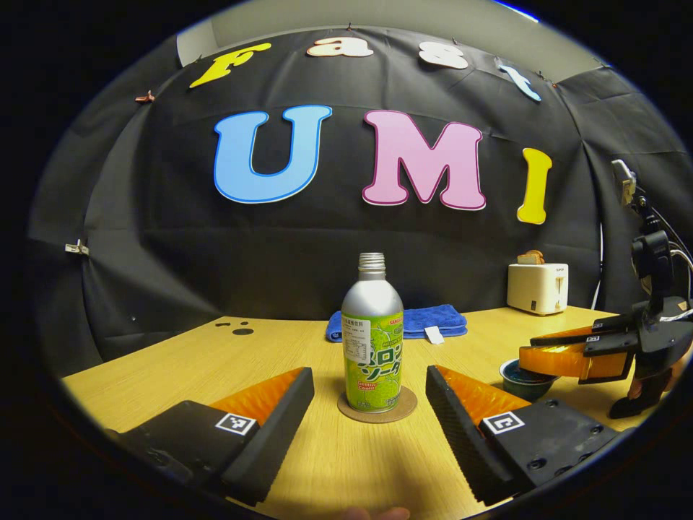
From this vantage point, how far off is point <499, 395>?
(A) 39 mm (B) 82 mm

(B)

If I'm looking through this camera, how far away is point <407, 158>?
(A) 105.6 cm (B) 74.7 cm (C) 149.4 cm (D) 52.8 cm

(D)

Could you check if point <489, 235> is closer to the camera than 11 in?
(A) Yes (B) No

(B)

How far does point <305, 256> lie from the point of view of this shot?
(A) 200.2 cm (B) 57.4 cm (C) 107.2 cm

(B)

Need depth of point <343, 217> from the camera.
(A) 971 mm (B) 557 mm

(B)

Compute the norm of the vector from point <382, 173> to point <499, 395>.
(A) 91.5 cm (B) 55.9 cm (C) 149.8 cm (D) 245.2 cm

(B)

